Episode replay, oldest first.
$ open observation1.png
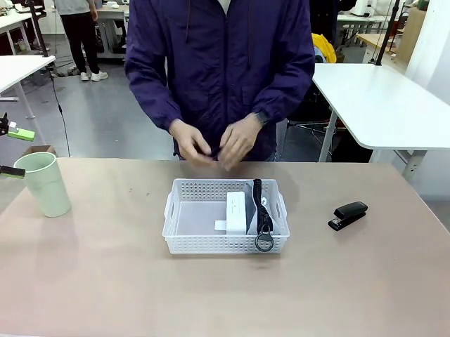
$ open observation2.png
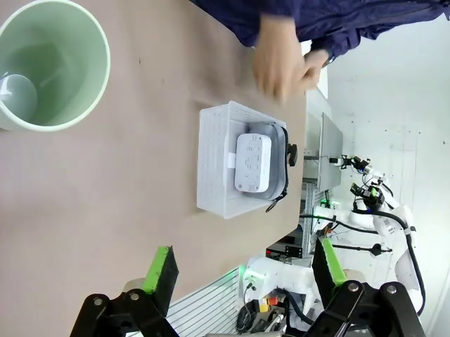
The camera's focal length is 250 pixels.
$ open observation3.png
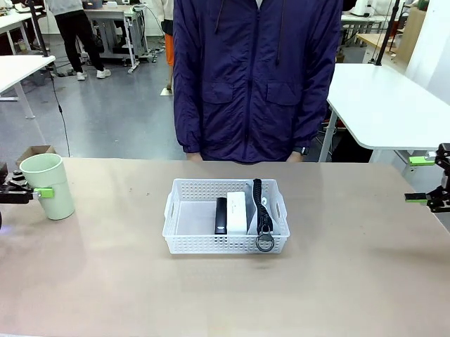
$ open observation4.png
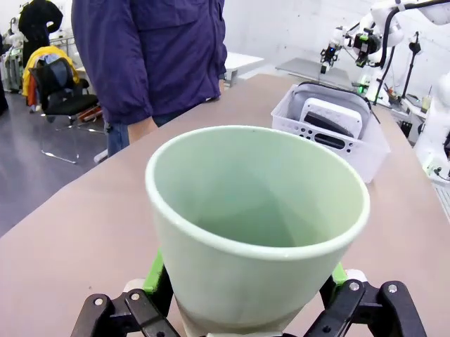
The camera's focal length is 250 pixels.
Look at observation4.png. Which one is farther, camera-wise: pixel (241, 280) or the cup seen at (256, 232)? the cup seen at (256, 232)
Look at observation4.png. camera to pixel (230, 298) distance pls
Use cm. 7.3 cm
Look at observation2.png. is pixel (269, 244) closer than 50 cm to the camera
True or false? false
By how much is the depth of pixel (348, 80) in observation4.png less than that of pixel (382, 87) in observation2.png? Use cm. 78.2 cm
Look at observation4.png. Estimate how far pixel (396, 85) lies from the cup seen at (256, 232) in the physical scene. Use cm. 360.1 cm
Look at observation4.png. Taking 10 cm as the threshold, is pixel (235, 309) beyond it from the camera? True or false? false
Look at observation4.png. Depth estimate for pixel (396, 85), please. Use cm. 269.9 cm
